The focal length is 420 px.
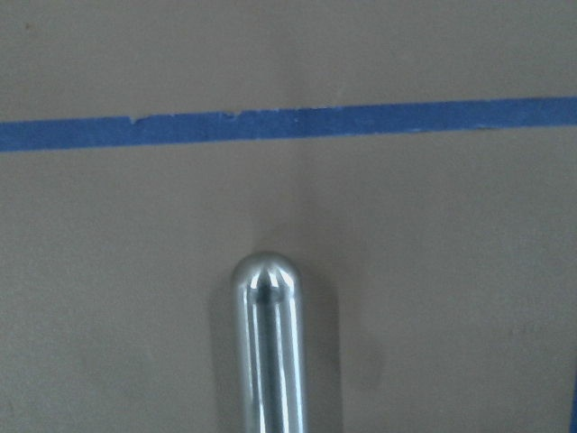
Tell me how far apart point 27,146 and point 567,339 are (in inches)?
8.33

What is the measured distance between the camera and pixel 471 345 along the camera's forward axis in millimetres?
163

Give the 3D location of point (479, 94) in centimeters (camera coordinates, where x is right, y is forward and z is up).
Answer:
(6.4, 14.2, 4.2)

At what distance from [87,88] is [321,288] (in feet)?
0.34

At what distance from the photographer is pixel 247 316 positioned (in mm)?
147

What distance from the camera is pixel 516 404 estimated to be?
0.17m

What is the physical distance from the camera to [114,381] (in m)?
0.16

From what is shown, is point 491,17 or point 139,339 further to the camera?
point 139,339

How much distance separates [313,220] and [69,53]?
9.7 cm

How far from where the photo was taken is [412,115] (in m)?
0.14

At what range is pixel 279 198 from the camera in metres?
0.15

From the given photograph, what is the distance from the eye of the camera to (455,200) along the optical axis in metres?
0.15

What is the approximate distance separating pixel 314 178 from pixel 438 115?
4.7 centimetres

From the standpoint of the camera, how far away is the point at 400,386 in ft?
0.55

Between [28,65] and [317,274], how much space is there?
119 mm

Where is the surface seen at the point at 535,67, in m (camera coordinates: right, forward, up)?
(0.083, 0.141, 0.051)

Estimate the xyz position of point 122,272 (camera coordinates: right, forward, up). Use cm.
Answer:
(-6.0, 15.2, -1.9)

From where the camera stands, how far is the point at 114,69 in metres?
0.14

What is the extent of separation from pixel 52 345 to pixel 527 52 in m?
0.20
